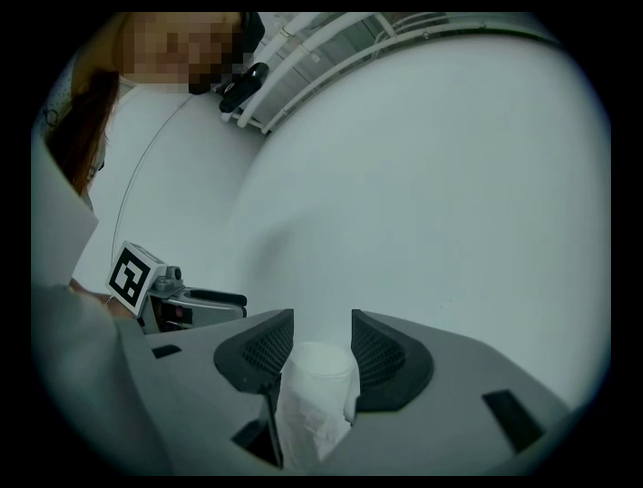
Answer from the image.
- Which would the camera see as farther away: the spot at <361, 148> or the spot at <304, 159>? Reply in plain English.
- The spot at <304, 159> is further.
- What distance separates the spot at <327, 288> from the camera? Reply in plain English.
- Its depth is about 17.9 cm.
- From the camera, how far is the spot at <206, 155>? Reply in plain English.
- About 80.9 cm from the camera.
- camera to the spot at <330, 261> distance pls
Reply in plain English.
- I'd estimate 19.1 cm.
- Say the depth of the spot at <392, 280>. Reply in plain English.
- The camera is 13.1 cm from the spot at <392, 280>.
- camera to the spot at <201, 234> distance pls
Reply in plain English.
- I'd estimate 80.0 cm.
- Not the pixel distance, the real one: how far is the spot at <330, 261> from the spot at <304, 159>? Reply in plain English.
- My estimate is 32.6 cm.
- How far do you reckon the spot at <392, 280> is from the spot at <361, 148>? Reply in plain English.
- The distance is about 23.6 cm.
